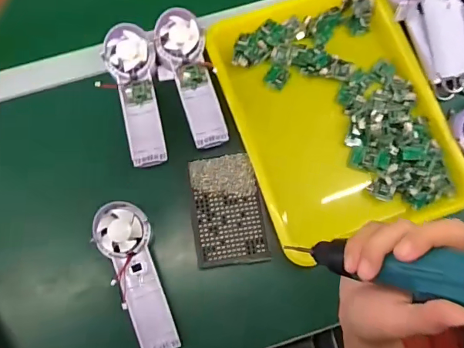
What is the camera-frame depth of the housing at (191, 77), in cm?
55.6
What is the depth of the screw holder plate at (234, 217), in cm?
54.1
